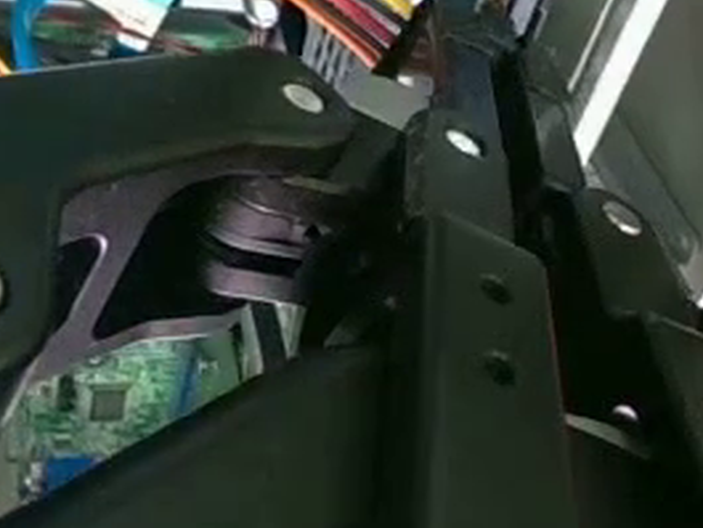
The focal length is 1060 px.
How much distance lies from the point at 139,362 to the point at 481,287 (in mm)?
358

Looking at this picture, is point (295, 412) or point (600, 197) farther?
point (600, 197)

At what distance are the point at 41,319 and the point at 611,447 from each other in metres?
0.050

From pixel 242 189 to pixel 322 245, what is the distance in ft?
0.039

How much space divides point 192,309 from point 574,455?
4.3 centimetres

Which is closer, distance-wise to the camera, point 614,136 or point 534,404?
point 534,404

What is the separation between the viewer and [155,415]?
1.518 feet

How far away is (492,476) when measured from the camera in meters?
0.075

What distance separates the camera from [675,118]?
0.269m

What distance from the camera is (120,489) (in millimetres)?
72

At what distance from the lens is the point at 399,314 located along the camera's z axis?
9.2cm

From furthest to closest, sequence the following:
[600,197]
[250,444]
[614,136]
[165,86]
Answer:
1. [614,136]
2. [600,197]
3. [165,86]
4. [250,444]

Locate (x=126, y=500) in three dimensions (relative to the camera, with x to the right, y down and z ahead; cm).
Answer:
(-1.5, 1.5, 7.1)

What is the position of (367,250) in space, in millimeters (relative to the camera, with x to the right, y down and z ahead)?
(2, -2, 116)

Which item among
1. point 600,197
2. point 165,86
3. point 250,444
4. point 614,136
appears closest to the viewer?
point 250,444

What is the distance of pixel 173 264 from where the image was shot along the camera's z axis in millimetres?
112

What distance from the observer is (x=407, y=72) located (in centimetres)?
14.9

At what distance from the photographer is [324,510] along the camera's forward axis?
0.076m

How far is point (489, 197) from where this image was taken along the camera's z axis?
11.4 centimetres

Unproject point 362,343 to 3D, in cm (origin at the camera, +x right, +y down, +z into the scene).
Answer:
(0.1, 0.7, 9.4)

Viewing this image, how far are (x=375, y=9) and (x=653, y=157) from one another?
0.482 ft
